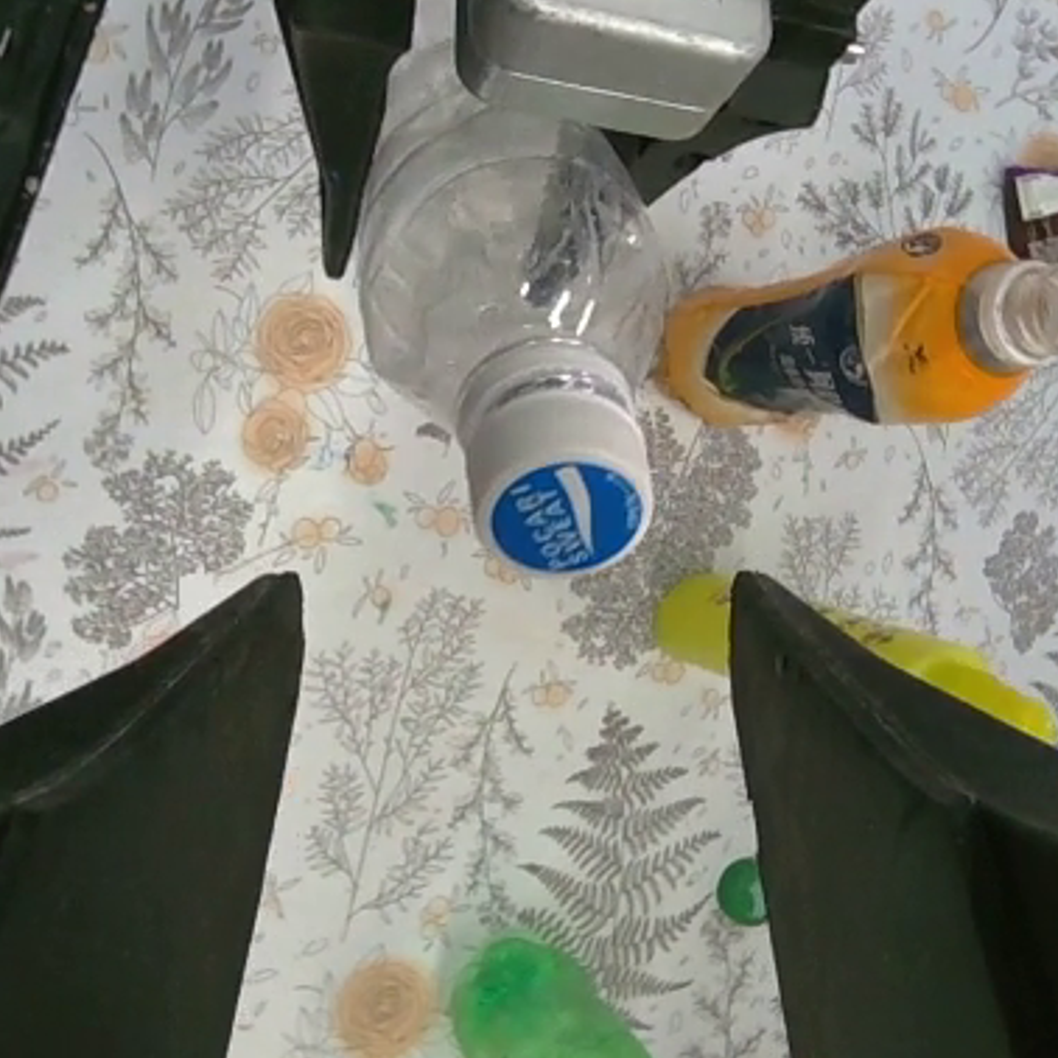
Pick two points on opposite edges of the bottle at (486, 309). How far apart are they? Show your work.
True span ≈ 6.1 cm
Endpoints: (362, 309), (664, 309)
Span in the image = 664 - 362 = 302 px
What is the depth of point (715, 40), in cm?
15.3
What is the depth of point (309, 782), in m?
0.46
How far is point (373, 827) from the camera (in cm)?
47.2
